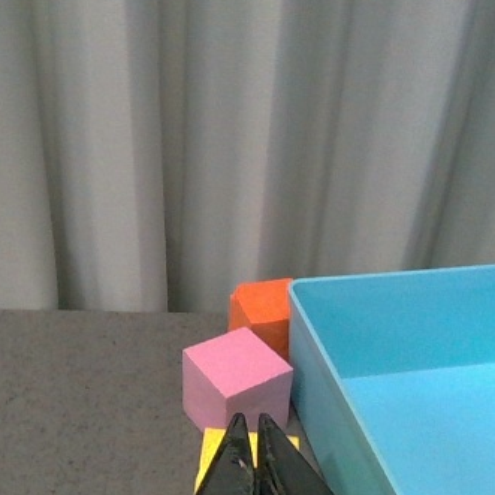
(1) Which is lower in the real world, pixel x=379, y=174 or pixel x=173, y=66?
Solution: Pixel x=379, y=174
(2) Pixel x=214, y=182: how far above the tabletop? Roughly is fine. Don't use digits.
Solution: One hundred twenty-one millimetres
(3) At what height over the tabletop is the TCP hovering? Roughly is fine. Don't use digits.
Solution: Two hundred sixty-one millimetres
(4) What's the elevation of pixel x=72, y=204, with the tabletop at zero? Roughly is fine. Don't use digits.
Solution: One hundred one millimetres
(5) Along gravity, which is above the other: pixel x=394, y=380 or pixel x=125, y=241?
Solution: Pixel x=125, y=241
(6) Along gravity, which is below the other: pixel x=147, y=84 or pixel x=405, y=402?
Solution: Pixel x=405, y=402
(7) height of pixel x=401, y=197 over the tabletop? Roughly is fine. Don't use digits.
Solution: One hundred twenty millimetres
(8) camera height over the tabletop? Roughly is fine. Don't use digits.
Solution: Three hundred thirty-three millimetres
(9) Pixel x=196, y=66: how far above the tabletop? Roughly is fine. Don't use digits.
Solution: Two hundred twenty-seven millimetres
